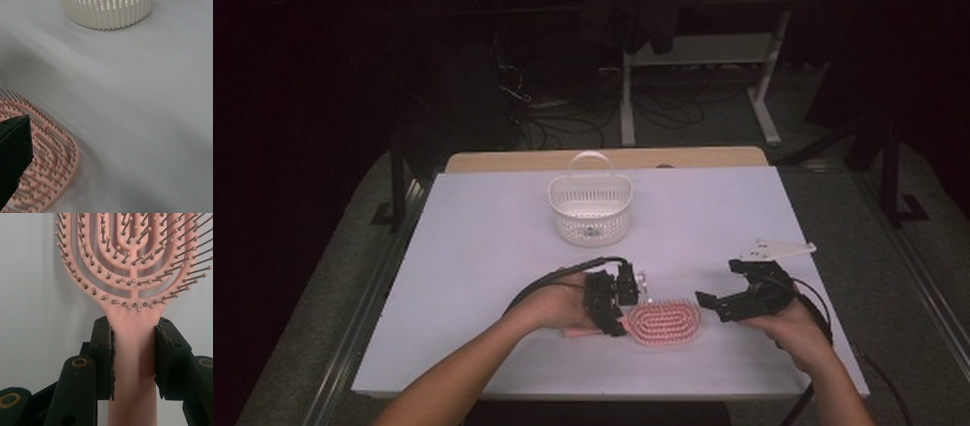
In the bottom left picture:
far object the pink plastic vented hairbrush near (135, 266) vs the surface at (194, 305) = surface at (194, 305)
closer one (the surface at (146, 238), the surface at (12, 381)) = surface at (146, 238)
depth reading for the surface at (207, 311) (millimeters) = 118
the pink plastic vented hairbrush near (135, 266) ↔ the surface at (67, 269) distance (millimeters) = 30
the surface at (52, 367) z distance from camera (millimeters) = 120
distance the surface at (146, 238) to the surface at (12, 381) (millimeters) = 113
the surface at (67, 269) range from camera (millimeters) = 86
